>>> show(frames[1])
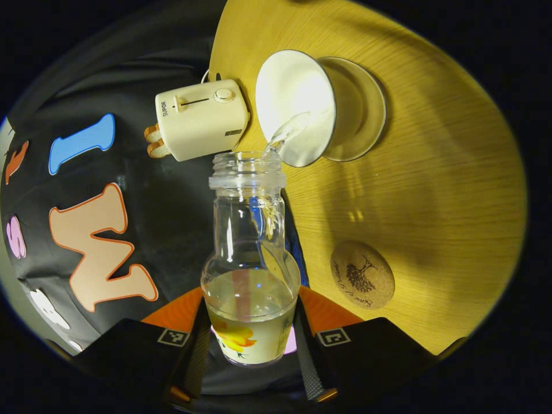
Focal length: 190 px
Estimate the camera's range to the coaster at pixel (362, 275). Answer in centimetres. 19
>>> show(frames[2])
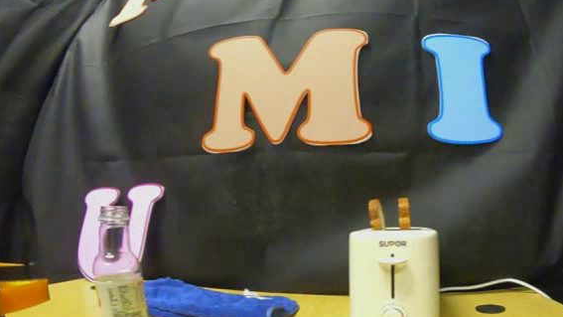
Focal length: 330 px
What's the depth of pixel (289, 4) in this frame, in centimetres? 82
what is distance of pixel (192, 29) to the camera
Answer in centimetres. 89
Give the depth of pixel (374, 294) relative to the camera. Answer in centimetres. 41
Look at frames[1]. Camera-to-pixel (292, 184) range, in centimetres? 29
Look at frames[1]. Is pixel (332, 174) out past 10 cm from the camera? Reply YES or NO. YES.
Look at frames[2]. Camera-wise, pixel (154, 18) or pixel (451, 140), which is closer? pixel (451, 140)
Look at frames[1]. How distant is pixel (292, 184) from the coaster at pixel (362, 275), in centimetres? 18
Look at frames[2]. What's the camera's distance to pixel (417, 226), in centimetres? 66
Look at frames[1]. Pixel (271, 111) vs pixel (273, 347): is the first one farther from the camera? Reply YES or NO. YES.
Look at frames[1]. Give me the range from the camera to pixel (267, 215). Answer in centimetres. 9
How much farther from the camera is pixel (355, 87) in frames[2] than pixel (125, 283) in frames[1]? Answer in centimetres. 36
